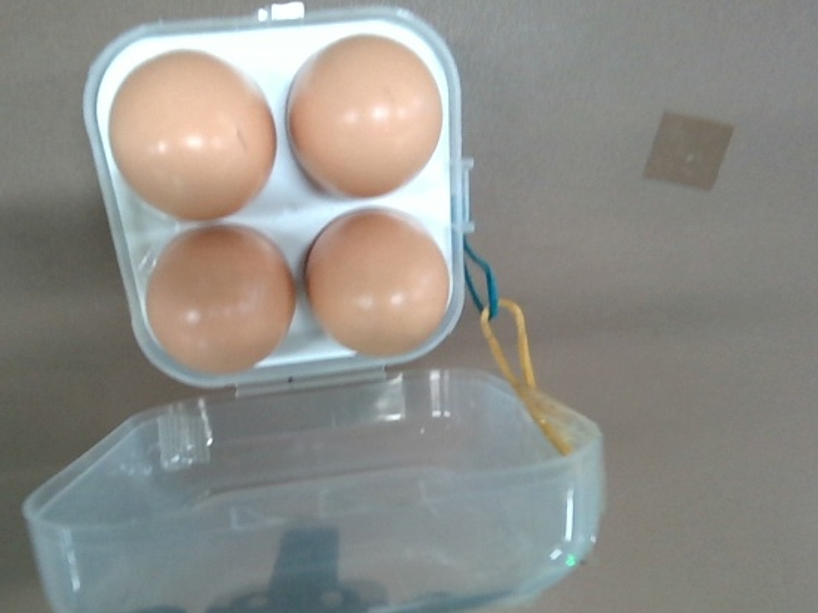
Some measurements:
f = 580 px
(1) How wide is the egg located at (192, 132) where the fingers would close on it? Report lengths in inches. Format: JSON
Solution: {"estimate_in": 1.7}
